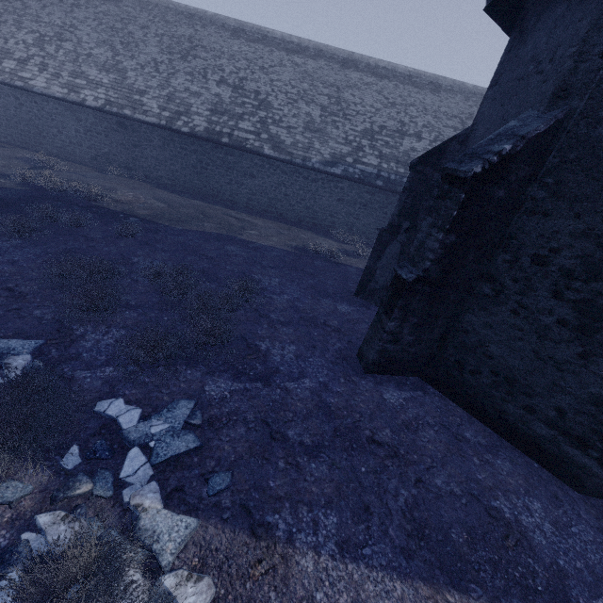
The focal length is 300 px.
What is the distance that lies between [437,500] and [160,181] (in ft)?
58.8

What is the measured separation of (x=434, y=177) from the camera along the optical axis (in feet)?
24.9

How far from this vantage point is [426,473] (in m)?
4.58

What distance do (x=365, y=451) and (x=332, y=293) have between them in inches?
214

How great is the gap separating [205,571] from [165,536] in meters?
0.53

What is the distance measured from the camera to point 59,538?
112 inches

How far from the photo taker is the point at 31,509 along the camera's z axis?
308 cm

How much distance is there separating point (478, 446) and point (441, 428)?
643mm

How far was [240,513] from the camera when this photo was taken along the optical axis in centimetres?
351

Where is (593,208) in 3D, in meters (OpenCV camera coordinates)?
(4.16, -1.32, 4.30)

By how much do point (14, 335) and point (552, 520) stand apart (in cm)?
882

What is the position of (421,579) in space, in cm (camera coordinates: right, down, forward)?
(134, 311, 337)

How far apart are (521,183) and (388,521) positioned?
17.4 feet

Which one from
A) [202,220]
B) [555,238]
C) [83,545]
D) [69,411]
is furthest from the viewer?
[202,220]

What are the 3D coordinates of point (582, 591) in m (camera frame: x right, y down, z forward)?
(3.42, 3.52, 3.67)

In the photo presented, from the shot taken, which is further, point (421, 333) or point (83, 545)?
point (421, 333)

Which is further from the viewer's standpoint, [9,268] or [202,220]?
[202,220]

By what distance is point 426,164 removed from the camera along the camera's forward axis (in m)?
7.57

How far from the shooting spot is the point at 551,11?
199 inches

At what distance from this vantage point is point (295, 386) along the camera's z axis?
5.51 m

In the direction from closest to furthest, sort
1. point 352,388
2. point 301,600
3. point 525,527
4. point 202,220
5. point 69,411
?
point 301,600 → point 69,411 → point 525,527 → point 352,388 → point 202,220

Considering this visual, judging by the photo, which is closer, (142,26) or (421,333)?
(421,333)

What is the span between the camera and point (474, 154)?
479 cm
